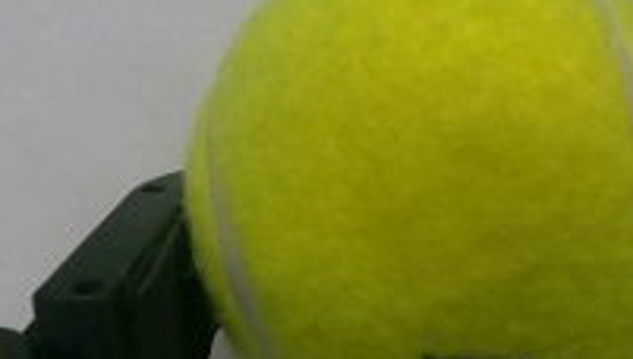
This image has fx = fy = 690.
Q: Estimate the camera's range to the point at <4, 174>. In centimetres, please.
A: 13.9 cm.
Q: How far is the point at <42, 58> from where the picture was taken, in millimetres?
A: 157 mm.
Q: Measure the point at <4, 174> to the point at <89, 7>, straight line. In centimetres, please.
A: 4.8 cm.
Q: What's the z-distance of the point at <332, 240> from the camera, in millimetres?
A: 58 mm.
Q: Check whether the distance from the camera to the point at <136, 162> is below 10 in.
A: Yes.
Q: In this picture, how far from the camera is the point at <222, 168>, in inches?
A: 2.5 in.
